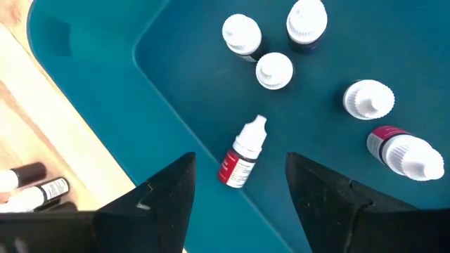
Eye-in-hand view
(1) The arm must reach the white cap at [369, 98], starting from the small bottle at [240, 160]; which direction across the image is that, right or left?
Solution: right
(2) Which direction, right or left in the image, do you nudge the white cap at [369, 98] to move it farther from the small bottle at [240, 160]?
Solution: right
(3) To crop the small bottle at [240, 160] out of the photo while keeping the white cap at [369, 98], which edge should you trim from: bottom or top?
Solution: bottom
